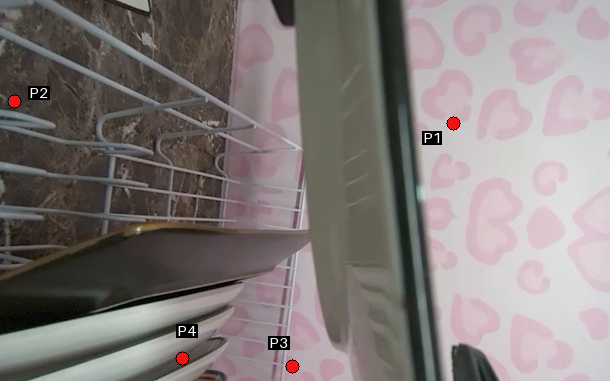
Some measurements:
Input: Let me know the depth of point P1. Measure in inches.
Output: Roughly 20.0 inches
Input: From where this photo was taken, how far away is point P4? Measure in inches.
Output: Roughly 8.4 inches
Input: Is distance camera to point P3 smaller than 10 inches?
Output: No
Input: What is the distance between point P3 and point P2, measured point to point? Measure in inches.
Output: Roughly 17.5 inches
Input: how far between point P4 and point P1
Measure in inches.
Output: Roughly 16.8 inches
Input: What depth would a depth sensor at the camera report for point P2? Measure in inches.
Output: Roughly 12.0 inches
